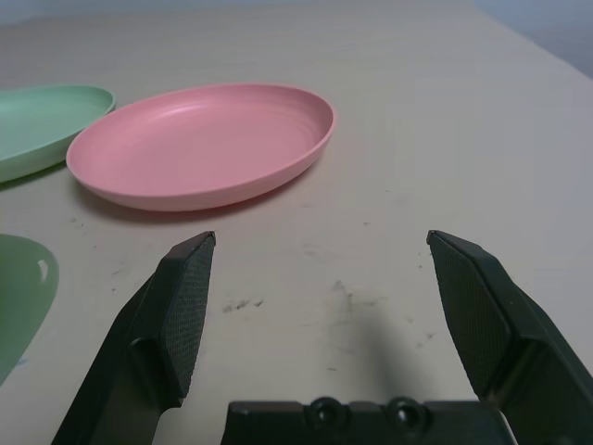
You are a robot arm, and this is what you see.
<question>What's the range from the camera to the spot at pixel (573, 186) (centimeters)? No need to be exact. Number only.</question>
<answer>23</answer>
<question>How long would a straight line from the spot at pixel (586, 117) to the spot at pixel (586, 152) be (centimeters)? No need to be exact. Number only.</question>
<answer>7</answer>
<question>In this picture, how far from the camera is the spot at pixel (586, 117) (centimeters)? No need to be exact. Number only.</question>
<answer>30</answer>
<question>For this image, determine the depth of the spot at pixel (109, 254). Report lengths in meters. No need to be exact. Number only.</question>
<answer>0.20</answer>
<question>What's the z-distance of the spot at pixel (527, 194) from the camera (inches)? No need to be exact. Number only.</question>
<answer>9</answer>
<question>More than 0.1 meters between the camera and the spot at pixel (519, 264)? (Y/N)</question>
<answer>Y</answer>
